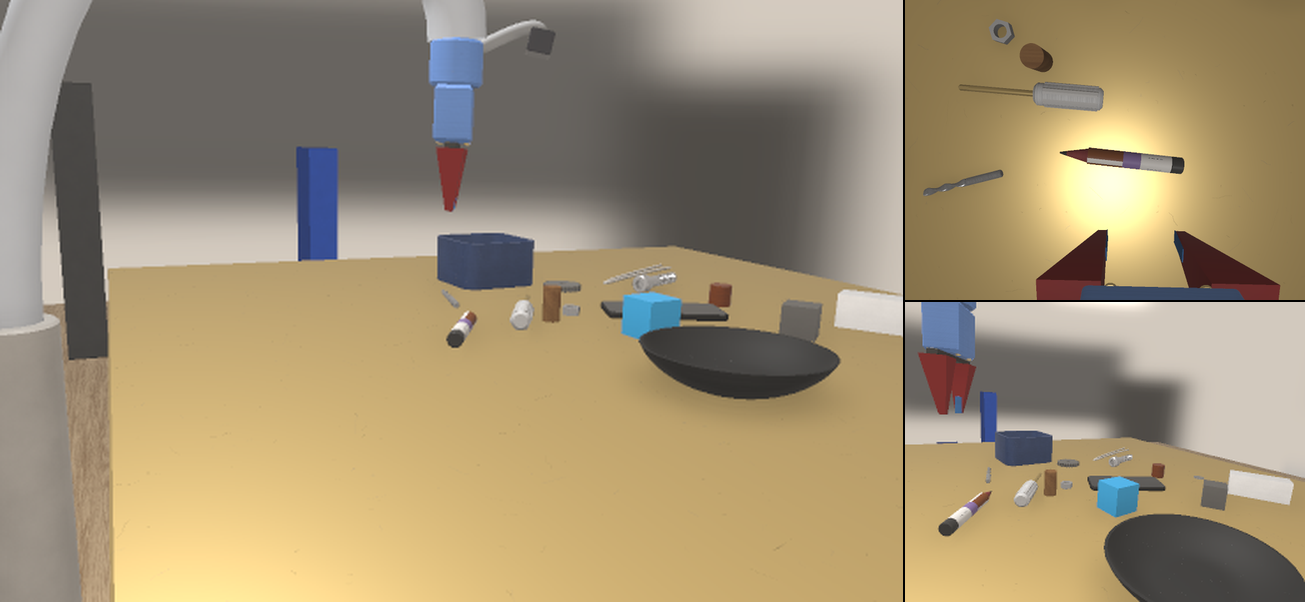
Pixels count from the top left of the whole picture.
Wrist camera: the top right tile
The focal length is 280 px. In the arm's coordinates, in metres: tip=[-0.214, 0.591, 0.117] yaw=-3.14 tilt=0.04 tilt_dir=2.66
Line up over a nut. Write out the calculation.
Nut: at (995, 28)
Spot straight below the gripper: (1126, 173)
Offset right in the picture ≈ -0.128 m
Offset up in the picture ≈ 0.147 m
Picture right, in the arm's axes = (cos(yaw), sin(yaw)) = (cos(-3.14), sin(-3.14)) = (-1.000, -0.002)
Picture up, in the arm's axes = (-sin(yaw), cos(yaw)) = (0.002, -1.000)
Move = offset right × picture right + offset up × picture up = -0.128 × (-1.000, -0.002) + 0.147 × (0.002, -1.000) = (0.128, -0.147) m
Target = tip + move = (-0.214, 0.591) + (0.128, -0.147) = (-0.086, 0.444) m
Distance to move = √(0.128² + (-0.147)²) = 0.195 m
Lined up before moving (within 0.02 m)? 0.195 ≥ 0.02, so no
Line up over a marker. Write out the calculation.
Marker: at (1128, 160)
Spot straight below the gripper: (1126, 173)
Offset right in the picture ≈ 0.001 m
Offset up in the picture ≈ 0.019 m
Picture right, in the arm's axes = (cos(yaw), sin(yaw)) = (cos(-3.14), sin(-3.14)) = (-1.000, -0.002)
Picture up, in the arm's axes = (-sin(yaw), cos(yaw)) = (0.002, -1.000)
Move = offset right × picture right + offset up × picture up = 0.001 × (-1.000, -0.002) + 0.019 × (0.002, -1.000) = (-0.001, -0.019) m
Target = tip + move = (-0.214, 0.591) + (-0.001, -0.019) = (-0.215, 0.572) m
Distance to move = √((-0.001)² + (-0.019)²) = 0.019 m
Lined up before moving (within 0.02 m)? 0.019 < 0.02, so yes
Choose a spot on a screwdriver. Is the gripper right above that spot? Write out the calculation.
Screwdriver: at (1053, 95)
Spot straight below the gripper: (1126, 173)
Offset right in the picture ≈ -0.072 m
Offset up in the picture ≈ 0.084 m
Picture right, in the arm's axes = (cos(yaw), sin(yaw)) = (cos(-3.14), sin(-3.14)) = (-1.000, -0.002)
Picture up, in the arm's axes = (-sin(yaw), cos(yaw)) = (0.002, -1.000)
Move = offset right × picture right + offset up × picture up = -0.072 × (-1.000, -0.002) + 0.084 × (0.002, -1.000) = (0.072, -0.084) m
Target = tip + move = (-0.214, 0.591) + (0.072, -0.084) = (-0.142, 0.507) m
Distance to move = √(0.072² + (-0.084)²) = 0.111 m
Lined up (within 0.02 m)? 0.111 ≥ 0.02, so no
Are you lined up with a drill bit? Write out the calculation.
Drill bit: at (965, 182)
Spot straight below the gripper: (1126, 173)
Offset right in the picture ≈ -0.171 m
Offset up in the picture ≈ -0.007 m
Picture right, in the arm's axes = (cos(yaw), sin(yaw)) = (cos(-3.14), sin(-3.14)) = (-1.000, -0.002)
Picture up, in the arm's axes = (-sin(yaw), cos(yaw)) = (0.002, -1.000)
Move = offset right × picture right + offset up × picture up = -0.171 × (-1.000, -0.002) + (-0.007) × (0.002, -1.000) = (0.171, 0.007) m
Target = tip + move = (-0.214, 0.591) + (0.171, 0.007) = (-0.043, 0.598) m
Distance to move = √(0.171² + 0.007²) = 0.171 m
Lined up (within 0.02 m)? 0.171 ≥ 0.02, so no
